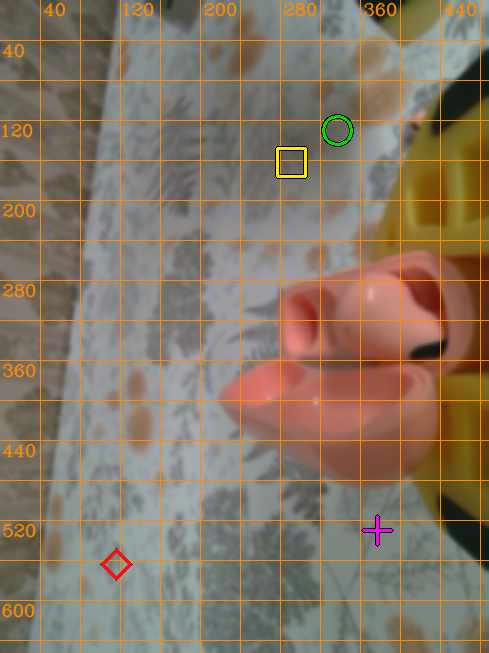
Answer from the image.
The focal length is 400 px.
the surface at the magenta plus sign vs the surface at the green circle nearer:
the surface at the magenta plus sign
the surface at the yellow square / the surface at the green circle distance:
41 mm
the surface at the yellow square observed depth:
313 mm
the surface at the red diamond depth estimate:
345 mm
